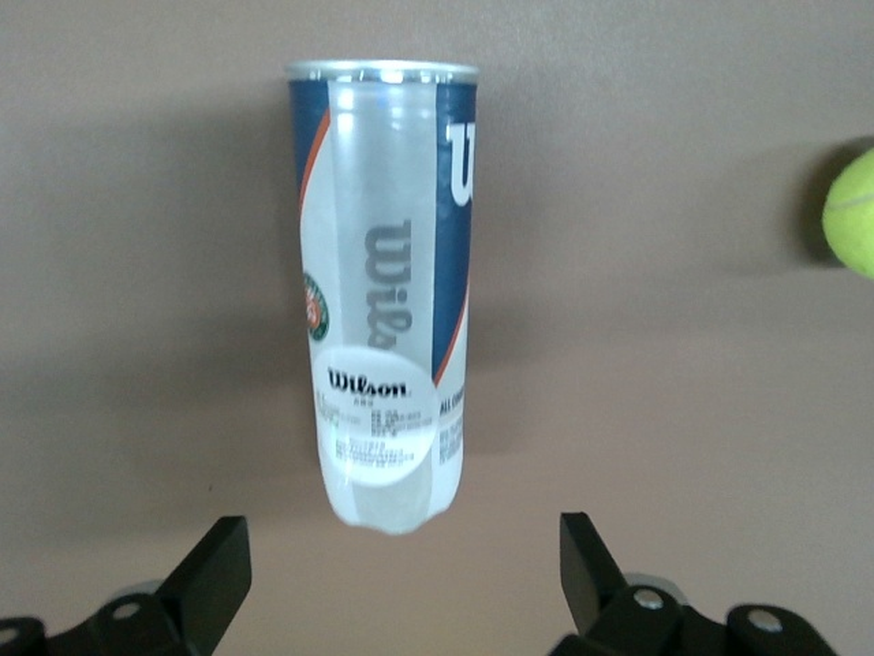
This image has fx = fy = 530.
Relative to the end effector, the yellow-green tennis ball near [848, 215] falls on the right.
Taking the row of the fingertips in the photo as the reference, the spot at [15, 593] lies below it.
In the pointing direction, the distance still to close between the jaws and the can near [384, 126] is 3.1cm.
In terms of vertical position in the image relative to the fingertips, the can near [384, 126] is further up.
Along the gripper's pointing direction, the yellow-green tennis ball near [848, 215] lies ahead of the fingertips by 8.6cm.
